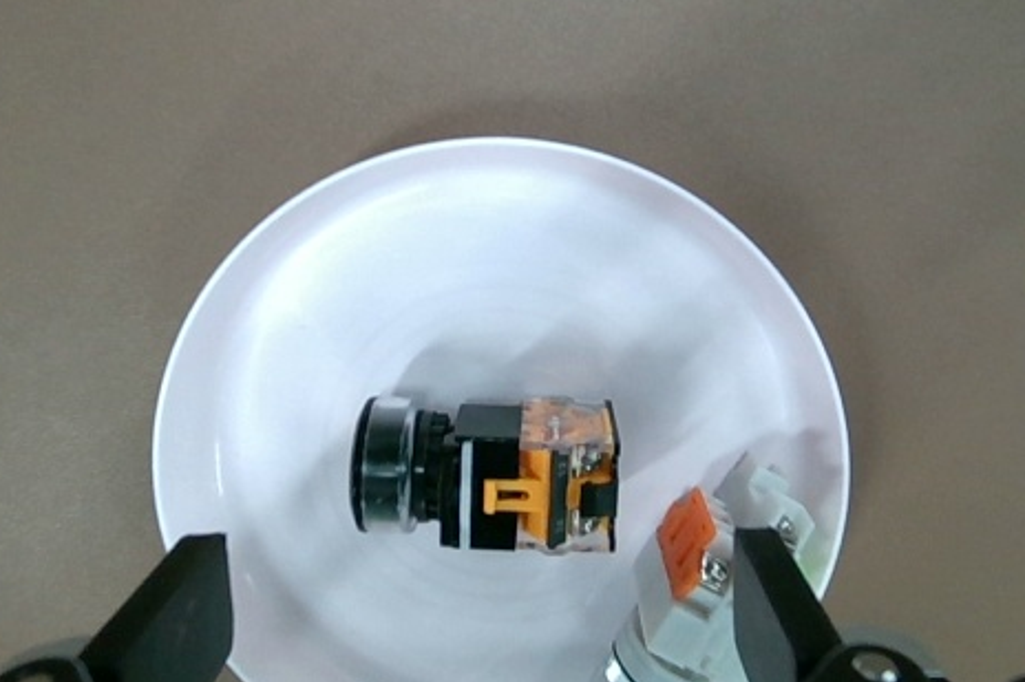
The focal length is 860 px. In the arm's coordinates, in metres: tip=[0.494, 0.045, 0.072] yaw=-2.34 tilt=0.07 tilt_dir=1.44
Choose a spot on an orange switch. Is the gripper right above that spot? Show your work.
Orange switch: at (491, 475)
Where the gripper would land: (501, 449)
Error right in the picture ≈ -0.003 m
Error up in the picture ≈ -0.006 m
Picture right, in the arm's axes = (cos(yaw), sin(yaw)) = (cos(-2.34), sin(-2.34)) = (-0.696, -0.718)
Picture up, in the arm's axes = (-sin(yaw), cos(yaw)) = (0.718, -0.696)
Move = error right × picture right + error up × picture up = -0.003 × (-0.696, -0.718) + (-0.006) × (0.718, -0.696) = (-0.002, 0.006) m
New position = tip + move = (0.494, 0.045) + (-0.002, 0.006) = (0.492, 0.051) m
Distance to move = √((-0.002)² + 0.006²) = 0.006 m
Lined up (within 0.02 m)? 0.006 < 0.02, so yes
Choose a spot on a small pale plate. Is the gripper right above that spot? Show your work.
Small pale plate: at (491, 265)
Where the gripper would land: (501, 449)
Error right in the picture ≈ -0.005 m
Error up in the picture ≈ 0.040 m
Picture right, in the arm's axes = (cos(yaw), sin(yaw)) = (cos(-2.34), sin(-2.34)) = (-0.696, -0.718)
Picture up, in the arm's axes = (-sin(yaw), cos(yaw)) = (0.718, -0.696)
Move = error right × picture right + error up × picture up = -0.005 × (-0.696, -0.718) + 0.040 × (0.718, -0.696) = (0.032, -0.024) m
New position = tip + move = (0.494, 0.045) + (0.032, -0.024) = (0.526, 0.021) m
Distance to move = √(0.032² + (-0.024)²) = 0.040 m
Lined up (within 0.02 m)? 0.040 ≥ 0.02, so no
